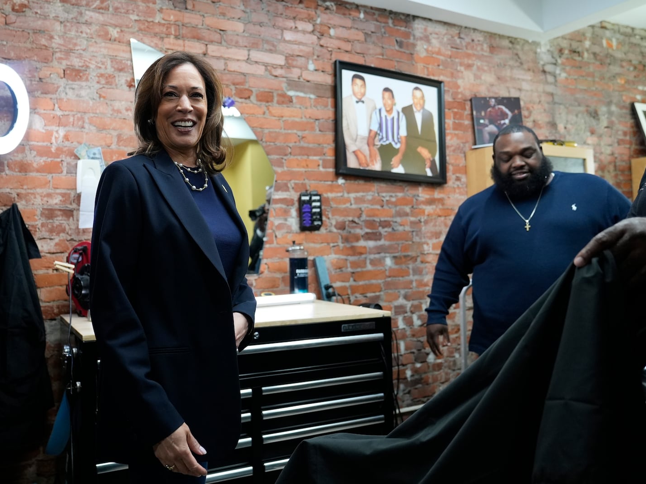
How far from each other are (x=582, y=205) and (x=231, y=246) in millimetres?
1855

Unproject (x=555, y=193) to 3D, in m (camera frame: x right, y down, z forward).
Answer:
(1.16, -0.24, 2.67)

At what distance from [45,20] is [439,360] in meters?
3.39

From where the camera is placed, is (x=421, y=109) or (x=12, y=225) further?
(x=421, y=109)

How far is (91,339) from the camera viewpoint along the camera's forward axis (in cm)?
217

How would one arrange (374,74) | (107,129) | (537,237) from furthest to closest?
1. (374,74)
2. (107,129)
3. (537,237)

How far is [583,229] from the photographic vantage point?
8.29 ft

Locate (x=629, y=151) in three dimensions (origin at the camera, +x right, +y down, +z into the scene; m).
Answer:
(2.88, -0.85, 5.05)

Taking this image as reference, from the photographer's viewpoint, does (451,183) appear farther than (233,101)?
Yes

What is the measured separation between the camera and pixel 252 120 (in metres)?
3.48

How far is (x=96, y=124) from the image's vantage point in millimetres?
3052

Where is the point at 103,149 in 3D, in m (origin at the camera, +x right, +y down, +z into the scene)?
(-1.24, -0.52, 3.07)

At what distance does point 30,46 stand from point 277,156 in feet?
4.96

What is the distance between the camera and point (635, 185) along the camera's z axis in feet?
16.3

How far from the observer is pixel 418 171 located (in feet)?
13.3

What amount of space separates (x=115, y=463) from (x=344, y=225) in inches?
82.6

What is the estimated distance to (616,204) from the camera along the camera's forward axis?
2.58 meters

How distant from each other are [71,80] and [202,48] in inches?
31.1

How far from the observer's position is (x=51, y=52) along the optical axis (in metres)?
2.95

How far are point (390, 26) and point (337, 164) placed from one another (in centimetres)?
115

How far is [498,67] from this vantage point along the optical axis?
4.41 m

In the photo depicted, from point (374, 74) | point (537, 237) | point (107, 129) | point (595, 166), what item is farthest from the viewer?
point (595, 166)
